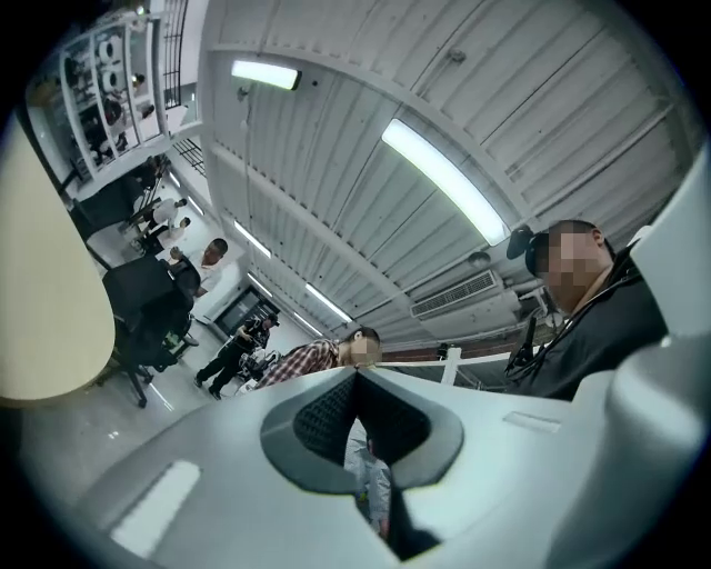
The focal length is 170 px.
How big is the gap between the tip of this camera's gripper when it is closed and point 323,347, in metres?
0.801

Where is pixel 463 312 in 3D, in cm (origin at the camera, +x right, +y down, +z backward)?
(129.3, 35.0, -179.2)

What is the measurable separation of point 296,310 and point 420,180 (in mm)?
5016

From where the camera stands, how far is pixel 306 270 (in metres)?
3.839

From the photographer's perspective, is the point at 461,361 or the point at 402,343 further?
the point at 402,343

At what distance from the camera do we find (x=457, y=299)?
1.761 metres

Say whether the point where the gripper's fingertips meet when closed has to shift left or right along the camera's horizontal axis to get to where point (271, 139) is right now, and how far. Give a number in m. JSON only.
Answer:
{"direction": "left", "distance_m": 1.209}

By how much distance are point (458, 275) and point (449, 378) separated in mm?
1237

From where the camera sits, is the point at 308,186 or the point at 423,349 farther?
the point at 423,349

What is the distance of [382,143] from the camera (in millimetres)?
1328

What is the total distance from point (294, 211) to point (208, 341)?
19.266 feet

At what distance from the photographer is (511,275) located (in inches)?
57.71

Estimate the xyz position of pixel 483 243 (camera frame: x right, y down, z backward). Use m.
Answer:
(1.311, -0.407, -1.452)

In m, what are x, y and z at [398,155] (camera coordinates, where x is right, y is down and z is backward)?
(0.406, -1.226, -1.345)

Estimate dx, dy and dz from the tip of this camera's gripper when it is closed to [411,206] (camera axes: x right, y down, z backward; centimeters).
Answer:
(58.6, -87.7, -153.2)

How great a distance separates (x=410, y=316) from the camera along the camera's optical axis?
293.9 cm

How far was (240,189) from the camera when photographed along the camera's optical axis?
295.6cm

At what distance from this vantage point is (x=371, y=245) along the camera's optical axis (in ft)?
7.579

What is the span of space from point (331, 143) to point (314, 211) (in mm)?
1043

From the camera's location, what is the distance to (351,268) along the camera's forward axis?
2888mm

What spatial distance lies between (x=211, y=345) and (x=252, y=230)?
4432 millimetres

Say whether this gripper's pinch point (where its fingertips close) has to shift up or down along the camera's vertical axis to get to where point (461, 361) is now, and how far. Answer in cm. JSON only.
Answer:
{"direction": "down", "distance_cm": 62.9}

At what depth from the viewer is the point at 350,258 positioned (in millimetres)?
2490

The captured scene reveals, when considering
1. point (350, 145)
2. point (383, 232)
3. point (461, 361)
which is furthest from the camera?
point (383, 232)

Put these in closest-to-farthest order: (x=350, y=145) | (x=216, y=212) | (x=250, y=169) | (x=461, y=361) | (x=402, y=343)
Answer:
1. (x=461, y=361)
2. (x=350, y=145)
3. (x=250, y=169)
4. (x=402, y=343)
5. (x=216, y=212)

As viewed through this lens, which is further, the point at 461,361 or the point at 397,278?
the point at 397,278

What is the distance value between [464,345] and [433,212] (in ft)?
5.940
